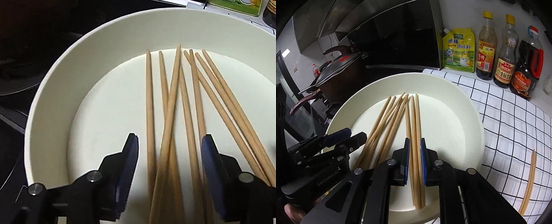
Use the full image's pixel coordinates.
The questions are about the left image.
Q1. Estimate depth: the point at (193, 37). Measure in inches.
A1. 9 in

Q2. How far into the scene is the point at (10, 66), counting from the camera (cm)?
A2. 20 cm

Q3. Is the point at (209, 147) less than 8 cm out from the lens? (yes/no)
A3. No

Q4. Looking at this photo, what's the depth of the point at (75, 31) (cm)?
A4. 22 cm

